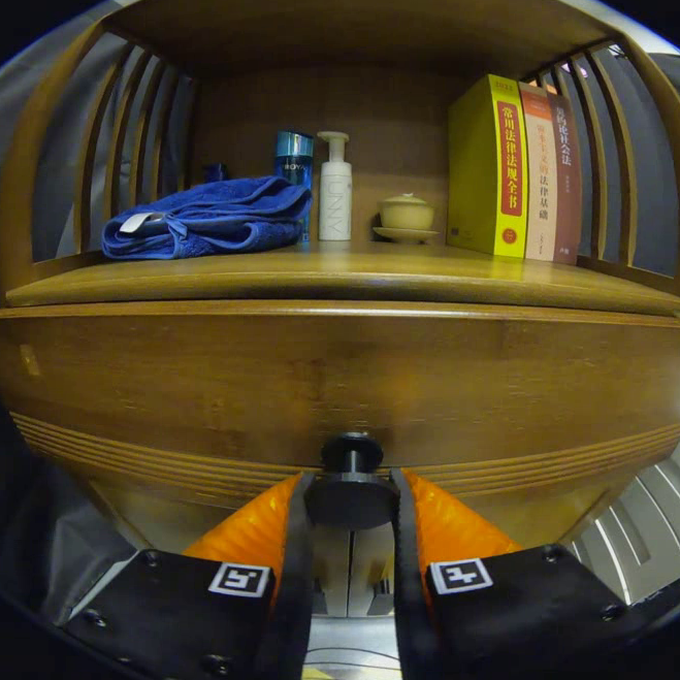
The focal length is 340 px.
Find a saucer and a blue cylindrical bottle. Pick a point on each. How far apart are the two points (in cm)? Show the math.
Saucer: pixel (406, 236), depth ≈ 44.5 cm
Blue cylindrical bottle: pixel (290, 140), depth ≈ 38.8 cm
Gap across the image ≈ 22.8 cm
Depth gap = 44.5 − 38.8 = 5.7 cm
Straight-line distance = √(gap across the image² + depth gap²) = √(22.8² + 5.7²) = 23.5 cm
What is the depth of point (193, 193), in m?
0.275
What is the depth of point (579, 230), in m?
0.339
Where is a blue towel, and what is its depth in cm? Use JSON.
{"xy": [235, 216], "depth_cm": 24.1}
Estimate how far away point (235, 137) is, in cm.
43.6
